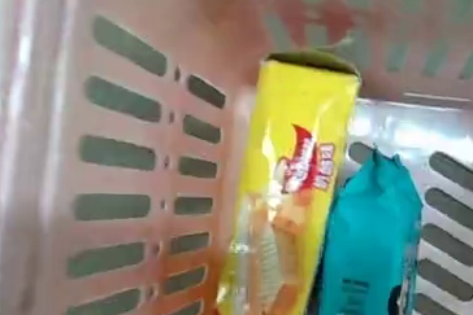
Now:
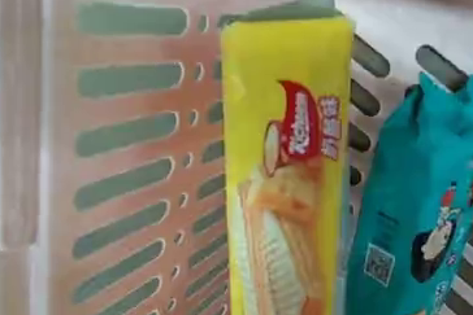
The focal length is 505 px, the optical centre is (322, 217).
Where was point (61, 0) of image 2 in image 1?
[75, 66]
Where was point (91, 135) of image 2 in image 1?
[86, 199]
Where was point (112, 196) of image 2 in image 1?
[98, 269]
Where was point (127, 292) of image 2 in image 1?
out of view
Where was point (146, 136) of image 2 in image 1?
[127, 213]
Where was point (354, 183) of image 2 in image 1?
hidden
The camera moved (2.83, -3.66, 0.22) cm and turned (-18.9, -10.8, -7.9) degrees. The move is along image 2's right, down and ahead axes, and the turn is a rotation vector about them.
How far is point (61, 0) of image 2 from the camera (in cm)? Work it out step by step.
Same point in image 1: (75, 66)
Lens distortion: small
With the camera's turn undone = (75, 66) rotated by (18.9, 10.8, 7.9) degrees = (189, -155)
Disparity in y = -155 - 0 = -155 px
Pixels from centre = -155 - 217 = -372 px
Depth = (focal length · move down - pixels from centre · move ahead) / disparity = (505 · (-3.66) - (-372) · 0.22) / (-155) = (-1848.3 - (-81.84)) / (-155) = -1766.46 / (-155) = 11.4 cm
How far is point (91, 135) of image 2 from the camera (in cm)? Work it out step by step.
Same point in image 1: (86, 199)
Lens distortion: small
With the camera's turn undone = (86, 199) rotated by (18.9, 10.8, 7.9) degrees = (197, 4)
Disparity in y = 4 - 135 = -131 px
Pixels from centre = 4 - 217 = -213 px
Depth = (focal length · move down - pixels from centre · move ahead) / disparity = (505 · (-3.66) - (-213) · 0.22) / (-131) = (-1848.3 - (-46.86)) / (-131) = -1801.44 / (-131) = 13.8 cm
